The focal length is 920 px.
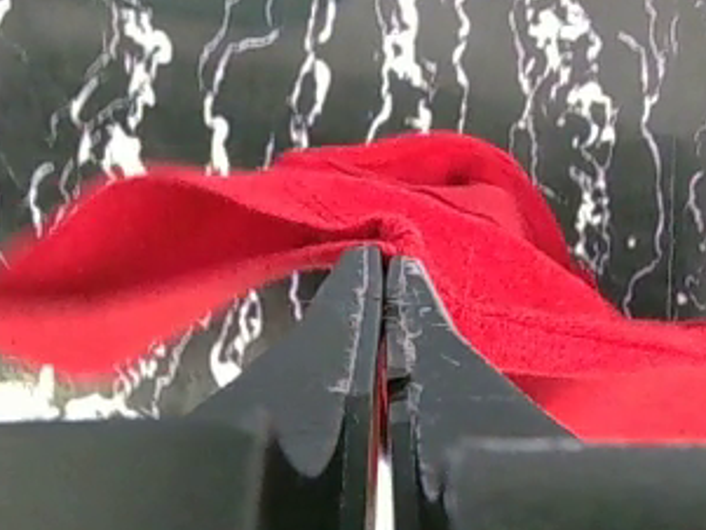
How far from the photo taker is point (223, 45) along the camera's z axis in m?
0.560

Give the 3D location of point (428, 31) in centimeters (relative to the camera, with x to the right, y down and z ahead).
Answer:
(4.9, -15.3, 58.6)

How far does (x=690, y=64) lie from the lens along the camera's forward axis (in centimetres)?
61.8

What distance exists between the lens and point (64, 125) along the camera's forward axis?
21.14 inches

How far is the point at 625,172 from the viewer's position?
1.962 ft

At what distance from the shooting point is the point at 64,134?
536 mm

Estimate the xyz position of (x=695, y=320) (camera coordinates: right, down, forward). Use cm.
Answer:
(22.3, 3.5, 59.2)

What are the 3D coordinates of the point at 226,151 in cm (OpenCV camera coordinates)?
(-7.6, -6.9, 55.2)

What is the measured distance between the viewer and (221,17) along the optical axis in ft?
1.845

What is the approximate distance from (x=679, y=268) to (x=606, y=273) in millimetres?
52

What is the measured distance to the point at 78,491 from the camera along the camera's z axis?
3.8cm

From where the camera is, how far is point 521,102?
591mm

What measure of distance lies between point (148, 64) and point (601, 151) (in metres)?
0.296

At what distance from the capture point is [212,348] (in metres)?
0.537

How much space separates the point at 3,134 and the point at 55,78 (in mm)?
44
